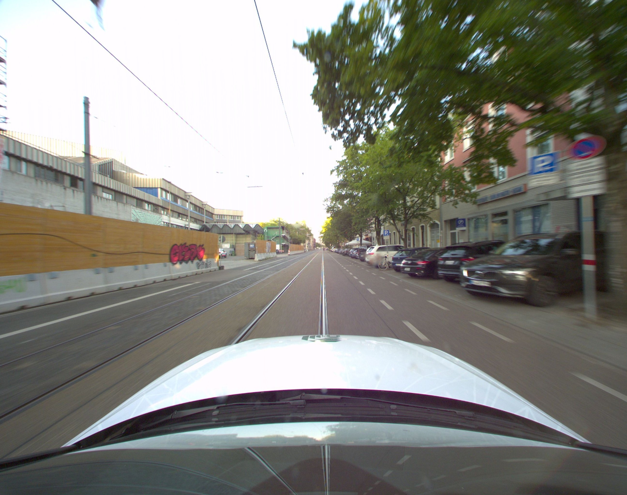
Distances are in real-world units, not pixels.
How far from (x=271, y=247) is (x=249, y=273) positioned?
92.1ft

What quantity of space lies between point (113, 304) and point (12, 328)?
6.42ft

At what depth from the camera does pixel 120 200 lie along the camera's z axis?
1398 inches

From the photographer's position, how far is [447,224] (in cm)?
2012

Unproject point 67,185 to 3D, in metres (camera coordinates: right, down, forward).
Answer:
(-28.64, -6.84, 26.82)

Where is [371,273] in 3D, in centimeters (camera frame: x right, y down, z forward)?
(319, 165, 1407)

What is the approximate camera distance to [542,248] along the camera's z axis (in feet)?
23.8

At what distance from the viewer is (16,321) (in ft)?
18.5

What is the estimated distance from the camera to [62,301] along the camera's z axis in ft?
25.6

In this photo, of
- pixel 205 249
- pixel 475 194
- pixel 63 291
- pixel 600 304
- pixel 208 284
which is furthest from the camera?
pixel 205 249

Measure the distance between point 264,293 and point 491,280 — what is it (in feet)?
21.7

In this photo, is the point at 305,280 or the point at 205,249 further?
the point at 205,249

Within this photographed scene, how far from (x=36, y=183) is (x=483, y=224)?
3990 centimetres

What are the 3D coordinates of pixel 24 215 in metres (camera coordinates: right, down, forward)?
(-8.66, -0.88, 6.91)

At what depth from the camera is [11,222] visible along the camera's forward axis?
661 cm

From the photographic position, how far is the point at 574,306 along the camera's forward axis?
513cm

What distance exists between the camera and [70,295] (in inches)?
317

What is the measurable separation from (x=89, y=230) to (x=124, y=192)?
1373 inches

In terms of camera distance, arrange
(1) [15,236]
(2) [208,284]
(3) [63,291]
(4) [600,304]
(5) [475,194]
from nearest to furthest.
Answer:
(4) [600,304] < (1) [15,236] < (3) [63,291] < (2) [208,284] < (5) [475,194]

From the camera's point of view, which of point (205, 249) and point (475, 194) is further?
point (205, 249)

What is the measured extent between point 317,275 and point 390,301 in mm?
6871

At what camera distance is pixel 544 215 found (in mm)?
11295

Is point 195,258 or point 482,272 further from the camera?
point 195,258
